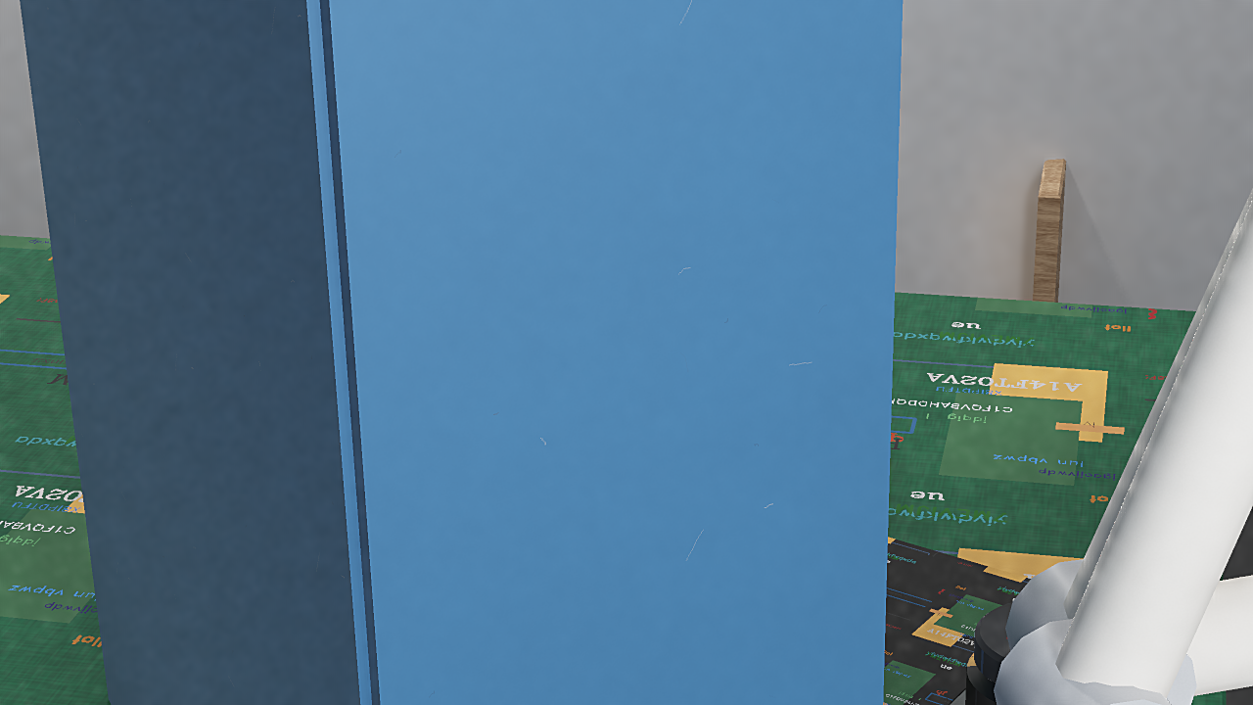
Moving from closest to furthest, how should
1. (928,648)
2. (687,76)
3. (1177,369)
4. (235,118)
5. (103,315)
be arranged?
1. (687,76)
2. (235,118)
3. (1177,369)
4. (103,315)
5. (928,648)

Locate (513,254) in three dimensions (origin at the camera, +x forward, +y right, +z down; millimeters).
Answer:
(641, -31, -27)

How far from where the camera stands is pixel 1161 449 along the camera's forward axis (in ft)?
2.734

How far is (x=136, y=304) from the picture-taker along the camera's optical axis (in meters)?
0.885

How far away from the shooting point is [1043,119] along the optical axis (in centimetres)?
355.1

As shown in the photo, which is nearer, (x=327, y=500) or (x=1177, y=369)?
(x=327, y=500)

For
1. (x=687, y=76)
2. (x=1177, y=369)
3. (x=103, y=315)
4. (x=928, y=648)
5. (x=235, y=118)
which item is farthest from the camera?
(x=928, y=648)

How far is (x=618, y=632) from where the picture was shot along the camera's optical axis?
70.2cm

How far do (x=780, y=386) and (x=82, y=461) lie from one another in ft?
1.592

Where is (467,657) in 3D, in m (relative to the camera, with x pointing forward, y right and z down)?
(0.682, -0.046, 0.089)

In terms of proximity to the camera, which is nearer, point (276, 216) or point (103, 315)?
point (276, 216)

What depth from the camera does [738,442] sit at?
2.282ft

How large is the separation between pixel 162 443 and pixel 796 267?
0.312 m

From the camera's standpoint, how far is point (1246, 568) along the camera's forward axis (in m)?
3.025

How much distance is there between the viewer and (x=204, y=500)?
2.745ft

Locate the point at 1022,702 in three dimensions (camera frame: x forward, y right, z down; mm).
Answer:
(876, 149, 131)

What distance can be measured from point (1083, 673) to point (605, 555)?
0.247 m

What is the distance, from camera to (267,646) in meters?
0.784

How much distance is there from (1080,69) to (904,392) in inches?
86.04

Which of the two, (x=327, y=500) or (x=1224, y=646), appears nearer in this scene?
(x=327, y=500)

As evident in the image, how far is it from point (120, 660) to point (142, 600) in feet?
0.317

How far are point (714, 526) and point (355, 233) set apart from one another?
15.4 cm

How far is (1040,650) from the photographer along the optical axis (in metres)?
0.883
